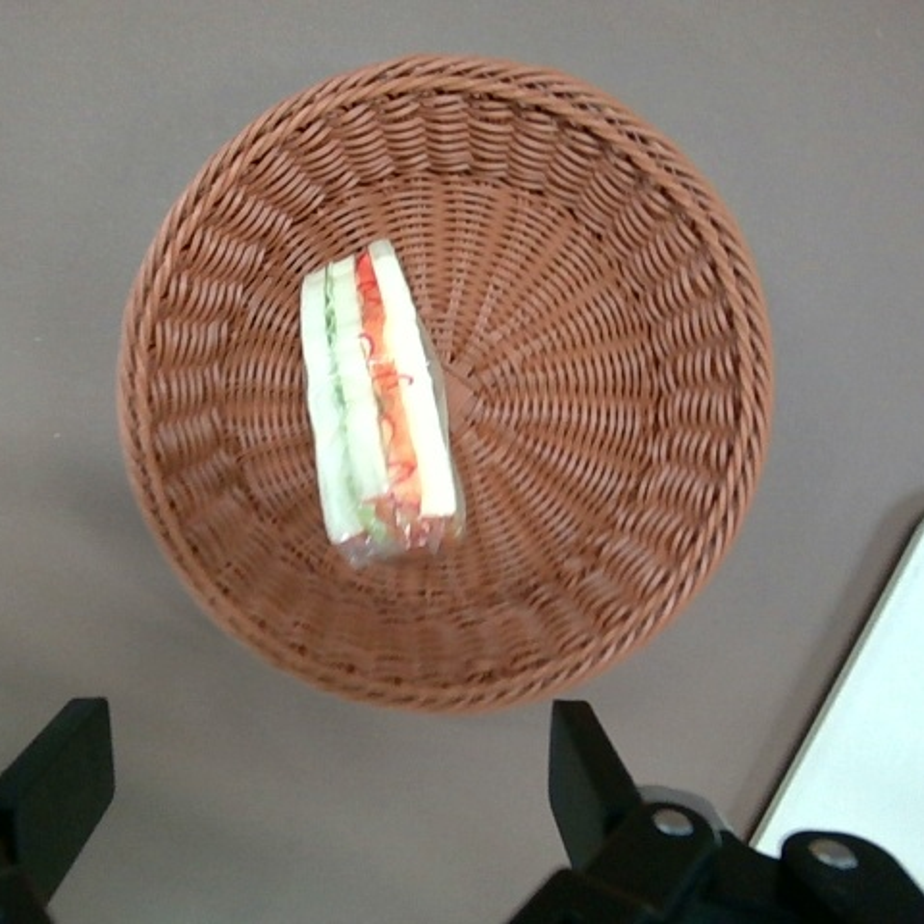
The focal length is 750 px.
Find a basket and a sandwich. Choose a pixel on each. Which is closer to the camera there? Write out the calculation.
Basket: pixel (618, 366), depth ≈ 37.0 cm
Sandwich: pixel (384, 405), depth ≈ 28.6 cm
Comparison: 28.6 < 37.0
Closer to the camera: sandwich
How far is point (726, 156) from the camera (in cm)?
37.2
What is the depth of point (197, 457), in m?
0.364
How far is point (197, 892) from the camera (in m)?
0.423
